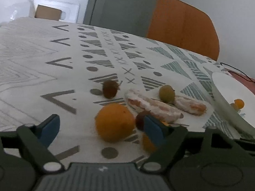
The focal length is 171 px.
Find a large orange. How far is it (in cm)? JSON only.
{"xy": [115, 121], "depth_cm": 16.1}
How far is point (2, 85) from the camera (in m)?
0.19
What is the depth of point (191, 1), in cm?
131.4
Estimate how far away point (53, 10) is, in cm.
144.3
